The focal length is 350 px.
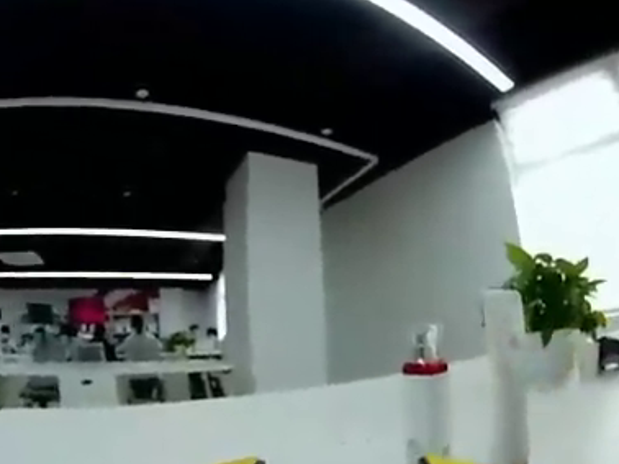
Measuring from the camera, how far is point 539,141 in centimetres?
216.4

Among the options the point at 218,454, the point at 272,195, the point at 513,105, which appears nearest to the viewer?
the point at 218,454

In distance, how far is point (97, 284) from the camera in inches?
169.96

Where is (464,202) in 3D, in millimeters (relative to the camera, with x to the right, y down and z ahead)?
(1272, -286, 2693)

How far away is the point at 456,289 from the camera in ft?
8.649

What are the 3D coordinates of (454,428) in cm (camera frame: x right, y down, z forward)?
(22.9, 30.2, 44.8)

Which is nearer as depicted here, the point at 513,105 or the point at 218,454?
the point at 218,454

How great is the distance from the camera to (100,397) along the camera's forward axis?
1722 mm

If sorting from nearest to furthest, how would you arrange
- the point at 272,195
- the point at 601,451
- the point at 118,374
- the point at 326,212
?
the point at 601,451, the point at 118,374, the point at 272,195, the point at 326,212

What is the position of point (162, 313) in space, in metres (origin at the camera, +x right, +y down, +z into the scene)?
(-2.086, 1.074, 4.500)

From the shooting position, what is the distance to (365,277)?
3.665m

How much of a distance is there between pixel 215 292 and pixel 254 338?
2.456m

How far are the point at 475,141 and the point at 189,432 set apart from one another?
9.546ft

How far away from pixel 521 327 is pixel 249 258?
2.702m

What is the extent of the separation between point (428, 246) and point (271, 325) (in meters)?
1.536

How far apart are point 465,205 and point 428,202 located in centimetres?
43.9

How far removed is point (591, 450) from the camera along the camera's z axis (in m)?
0.242

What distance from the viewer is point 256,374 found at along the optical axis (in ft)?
8.439

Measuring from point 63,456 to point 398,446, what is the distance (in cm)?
50.6

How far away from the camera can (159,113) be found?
100.77 inches

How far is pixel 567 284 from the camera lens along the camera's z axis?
721mm

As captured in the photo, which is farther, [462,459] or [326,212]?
[326,212]

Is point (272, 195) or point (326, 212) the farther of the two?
point (326, 212)
